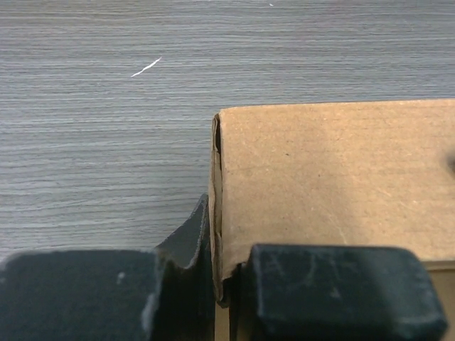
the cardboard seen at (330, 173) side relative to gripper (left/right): right
